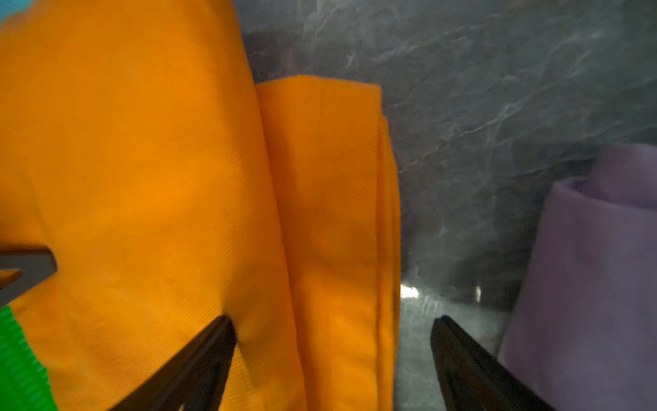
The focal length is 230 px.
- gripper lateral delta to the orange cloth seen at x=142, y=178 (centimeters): left 8
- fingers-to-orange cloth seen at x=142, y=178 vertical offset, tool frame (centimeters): up 5
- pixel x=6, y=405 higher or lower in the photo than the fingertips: lower
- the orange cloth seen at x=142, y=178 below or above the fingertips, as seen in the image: above
